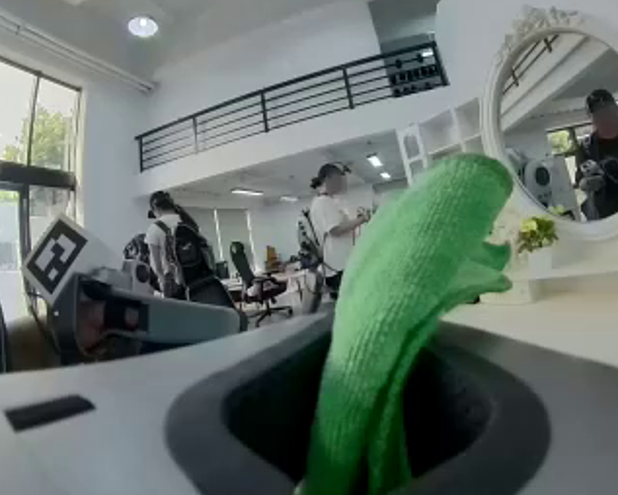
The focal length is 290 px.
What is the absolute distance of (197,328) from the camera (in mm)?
227

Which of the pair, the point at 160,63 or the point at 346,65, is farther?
the point at 160,63

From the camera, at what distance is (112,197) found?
496.8 centimetres

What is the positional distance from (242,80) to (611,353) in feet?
17.931

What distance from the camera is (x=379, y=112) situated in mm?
3957

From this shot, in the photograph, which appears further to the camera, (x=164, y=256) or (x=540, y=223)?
(x=164, y=256)

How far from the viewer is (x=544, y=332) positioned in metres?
0.550

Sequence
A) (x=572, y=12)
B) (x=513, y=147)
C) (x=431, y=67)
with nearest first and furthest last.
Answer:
(x=572, y=12)
(x=513, y=147)
(x=431, y=67)

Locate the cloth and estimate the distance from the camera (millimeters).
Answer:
[394,283], 73 millimeters

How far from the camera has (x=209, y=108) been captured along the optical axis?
479.2 centimetres

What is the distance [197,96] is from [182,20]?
61.28 inches

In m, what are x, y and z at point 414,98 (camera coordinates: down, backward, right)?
(-2.182, -3.770, 1.538)

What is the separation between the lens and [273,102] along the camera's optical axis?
4486mm

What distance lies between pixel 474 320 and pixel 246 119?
15.773 ft

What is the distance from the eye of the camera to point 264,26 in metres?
4.257

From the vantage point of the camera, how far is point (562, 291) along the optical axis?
699mm

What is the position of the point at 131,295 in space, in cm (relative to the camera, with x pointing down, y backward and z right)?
(4.0, -21.6, -13.2)

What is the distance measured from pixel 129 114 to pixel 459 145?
6.000m
